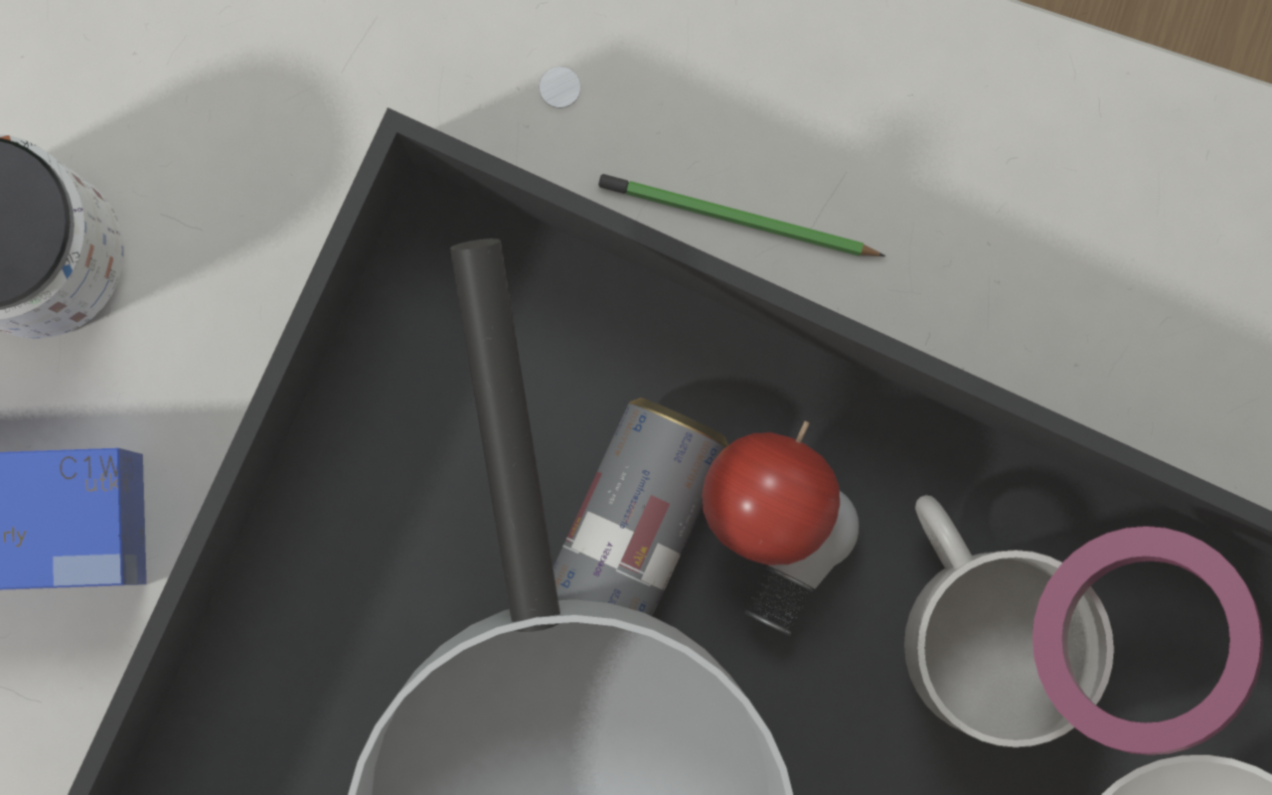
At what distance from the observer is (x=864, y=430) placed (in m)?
1.638

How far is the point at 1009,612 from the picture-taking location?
5.345 ft

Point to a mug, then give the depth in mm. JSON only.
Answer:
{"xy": [993, 640], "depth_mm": 1628}

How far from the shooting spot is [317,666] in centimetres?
163.2

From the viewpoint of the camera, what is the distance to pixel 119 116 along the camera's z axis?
5.414ft

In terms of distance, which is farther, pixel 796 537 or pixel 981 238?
pixel 981 238

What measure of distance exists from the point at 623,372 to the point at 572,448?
0.045 metres

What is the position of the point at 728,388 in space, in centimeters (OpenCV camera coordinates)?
(4.6, -0.5, 163.9)

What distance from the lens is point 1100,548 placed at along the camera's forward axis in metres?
1.528

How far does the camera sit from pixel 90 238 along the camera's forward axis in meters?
1.544

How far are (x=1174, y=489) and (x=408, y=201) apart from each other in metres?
0.401

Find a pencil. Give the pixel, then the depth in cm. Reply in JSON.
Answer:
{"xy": [736, 216], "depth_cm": 164.0}

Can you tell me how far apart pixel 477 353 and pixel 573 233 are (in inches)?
7.78

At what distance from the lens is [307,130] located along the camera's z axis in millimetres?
1650

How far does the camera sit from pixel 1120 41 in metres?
1.652

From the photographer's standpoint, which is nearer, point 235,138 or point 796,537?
point 796,537

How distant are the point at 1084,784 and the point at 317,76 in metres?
0.513

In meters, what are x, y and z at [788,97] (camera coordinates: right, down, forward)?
(0.075, -0.148, 1.650)
